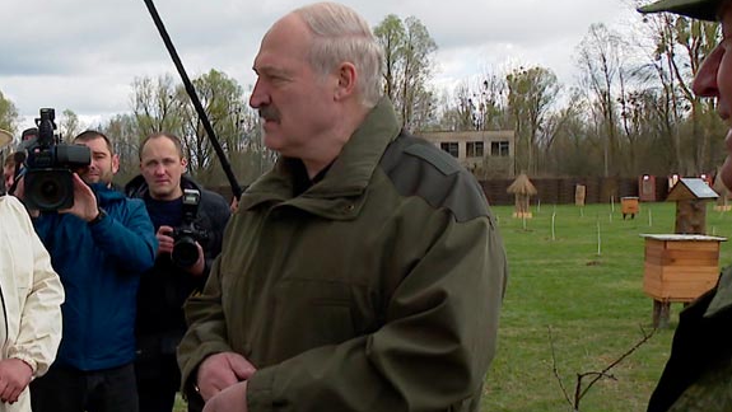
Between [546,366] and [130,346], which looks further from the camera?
[546,366]

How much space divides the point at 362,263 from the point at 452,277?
0.24m

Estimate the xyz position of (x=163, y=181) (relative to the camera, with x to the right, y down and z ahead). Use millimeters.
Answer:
(-1161, -145, 4624)

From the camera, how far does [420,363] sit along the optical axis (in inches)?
75.1

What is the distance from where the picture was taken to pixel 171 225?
4587 millimetres

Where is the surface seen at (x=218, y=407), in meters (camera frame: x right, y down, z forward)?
(-0.37, 0.51, 2.01)

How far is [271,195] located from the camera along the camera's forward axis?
2.30 metres

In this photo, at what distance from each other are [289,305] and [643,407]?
573 cm

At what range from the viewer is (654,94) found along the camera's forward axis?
174 feet

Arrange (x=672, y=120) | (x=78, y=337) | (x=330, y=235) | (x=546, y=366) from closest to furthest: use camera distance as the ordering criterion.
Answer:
(x=330, y=235) < (x=78, y=337) < (x=546, y=366) < (x=672, y=120)

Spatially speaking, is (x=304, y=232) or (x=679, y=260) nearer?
(x=304, y=232)

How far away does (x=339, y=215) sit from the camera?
2.09 metres

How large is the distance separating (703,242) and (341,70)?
839cm

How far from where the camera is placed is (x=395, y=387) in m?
1.88

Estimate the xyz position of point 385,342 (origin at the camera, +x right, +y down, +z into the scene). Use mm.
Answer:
(42, 318, 1906)

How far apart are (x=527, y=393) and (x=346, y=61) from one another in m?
5.96

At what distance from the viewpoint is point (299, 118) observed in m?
2.24

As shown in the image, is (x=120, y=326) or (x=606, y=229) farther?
(x=606, y=229)

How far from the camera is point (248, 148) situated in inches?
1792

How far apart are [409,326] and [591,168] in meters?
57.5

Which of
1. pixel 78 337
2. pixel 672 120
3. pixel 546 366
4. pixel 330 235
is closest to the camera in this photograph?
pixel 330 235

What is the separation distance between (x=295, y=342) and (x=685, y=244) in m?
8.50

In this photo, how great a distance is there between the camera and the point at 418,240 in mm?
2054
